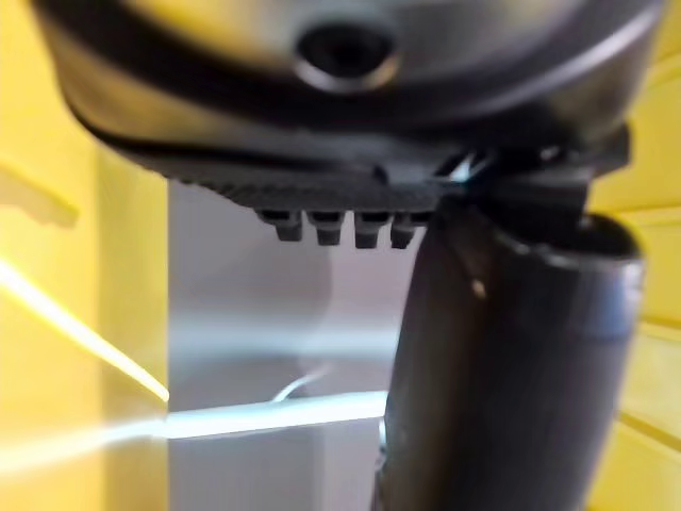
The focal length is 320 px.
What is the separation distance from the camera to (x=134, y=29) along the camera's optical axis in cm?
4.5

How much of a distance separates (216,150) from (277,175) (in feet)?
0.036

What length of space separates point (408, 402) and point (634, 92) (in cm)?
6.9

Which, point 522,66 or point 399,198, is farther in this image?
point 399,198

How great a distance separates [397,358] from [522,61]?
0.202 ft

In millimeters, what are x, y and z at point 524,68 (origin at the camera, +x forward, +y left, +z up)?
(46, -24, 30)

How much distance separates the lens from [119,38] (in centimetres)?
4.5

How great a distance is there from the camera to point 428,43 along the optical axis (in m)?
0.046

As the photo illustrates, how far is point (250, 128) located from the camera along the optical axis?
52 millimetres

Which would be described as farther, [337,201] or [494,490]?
[337,201]

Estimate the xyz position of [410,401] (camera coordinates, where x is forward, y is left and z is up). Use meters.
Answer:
(0.069, -0.012, -0.028)

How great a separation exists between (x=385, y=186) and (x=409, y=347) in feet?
0.115

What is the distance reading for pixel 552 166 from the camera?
2.20 inches

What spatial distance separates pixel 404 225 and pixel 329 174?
0.053m

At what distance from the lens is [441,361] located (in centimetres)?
6.0

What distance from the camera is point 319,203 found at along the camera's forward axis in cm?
7.7

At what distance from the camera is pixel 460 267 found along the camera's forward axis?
57 millimetres

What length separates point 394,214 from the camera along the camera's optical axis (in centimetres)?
10.3

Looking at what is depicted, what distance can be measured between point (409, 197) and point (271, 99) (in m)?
0.034

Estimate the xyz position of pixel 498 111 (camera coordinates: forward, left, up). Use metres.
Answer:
(0.049, -0.022, 0.025)

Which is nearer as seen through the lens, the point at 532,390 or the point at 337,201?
the point at 532,390
